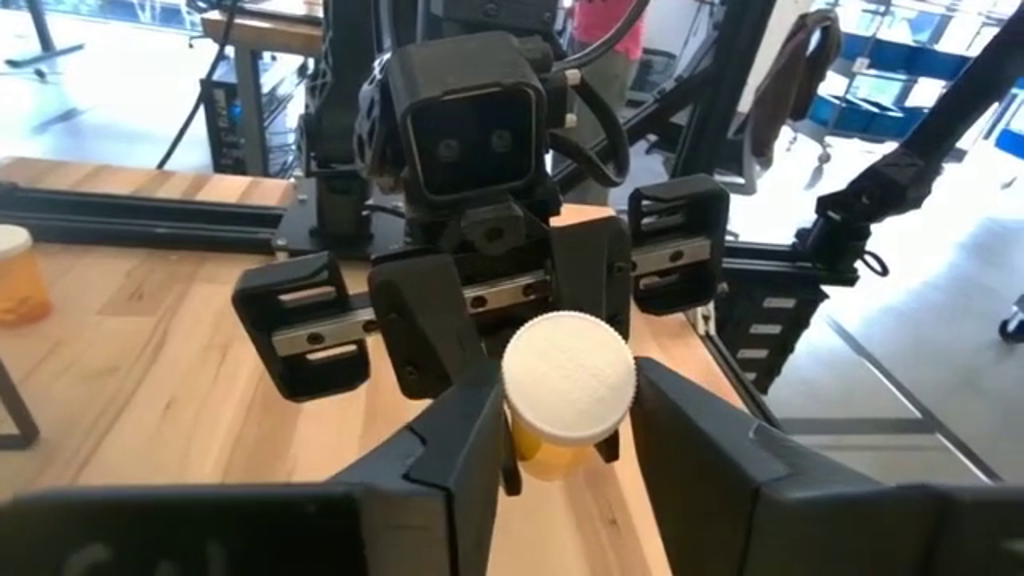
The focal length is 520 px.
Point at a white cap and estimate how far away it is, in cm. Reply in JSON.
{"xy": [567, 360], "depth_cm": 9.5}
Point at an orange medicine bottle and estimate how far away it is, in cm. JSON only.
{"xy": [26, 306], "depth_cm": 39.0}
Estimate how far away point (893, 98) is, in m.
3.536
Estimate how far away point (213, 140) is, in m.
2.202
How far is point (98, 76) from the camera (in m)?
3.193
